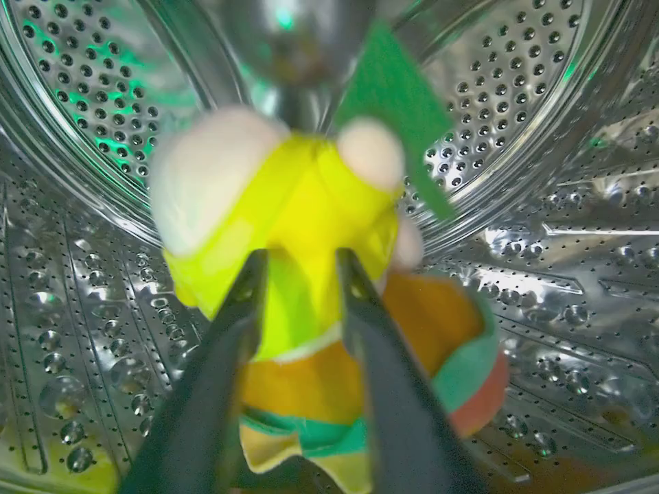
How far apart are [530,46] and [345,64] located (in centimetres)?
16.2

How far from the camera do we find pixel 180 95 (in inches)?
10.95

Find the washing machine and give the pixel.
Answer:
(593,274)

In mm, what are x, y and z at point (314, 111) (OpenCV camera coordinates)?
(-14, -123, 301)

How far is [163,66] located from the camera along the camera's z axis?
0.264 m

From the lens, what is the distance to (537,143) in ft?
1.017

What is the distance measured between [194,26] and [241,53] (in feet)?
0.131

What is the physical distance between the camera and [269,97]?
28.8 centimetres

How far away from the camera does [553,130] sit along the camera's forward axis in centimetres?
30.5

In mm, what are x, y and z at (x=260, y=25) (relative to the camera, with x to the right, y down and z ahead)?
(-54, -174, 252)

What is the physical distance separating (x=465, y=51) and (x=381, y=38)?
0.256ft

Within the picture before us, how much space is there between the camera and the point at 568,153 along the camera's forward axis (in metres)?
0.298

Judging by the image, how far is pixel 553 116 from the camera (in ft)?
1.001

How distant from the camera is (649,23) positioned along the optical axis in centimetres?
25.1

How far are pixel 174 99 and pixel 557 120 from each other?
33.9cm

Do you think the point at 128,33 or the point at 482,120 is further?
the point at 482,120
